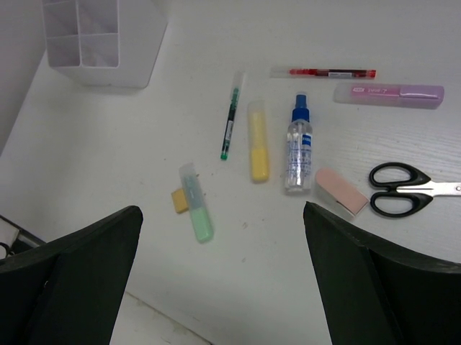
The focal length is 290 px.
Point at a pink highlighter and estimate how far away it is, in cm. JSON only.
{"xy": [408, 96], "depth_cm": 33.1}
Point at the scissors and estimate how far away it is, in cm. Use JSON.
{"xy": [418, 190], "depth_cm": 31.3}
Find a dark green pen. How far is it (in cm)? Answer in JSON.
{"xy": [238, 83], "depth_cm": 44.1}
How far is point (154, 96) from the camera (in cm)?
50.4
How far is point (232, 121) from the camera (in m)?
0.427
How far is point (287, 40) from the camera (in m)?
0.424
